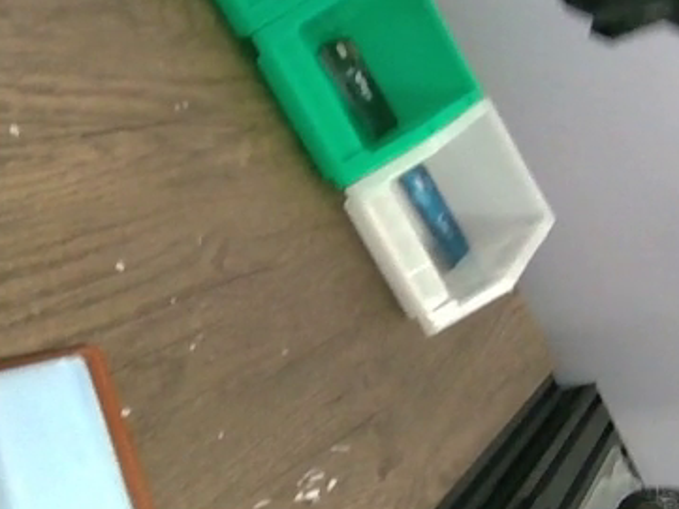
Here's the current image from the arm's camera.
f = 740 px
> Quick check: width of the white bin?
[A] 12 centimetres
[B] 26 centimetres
[A] 12 centimetres
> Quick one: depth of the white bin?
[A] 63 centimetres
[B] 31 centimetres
[A] 63 centimetres
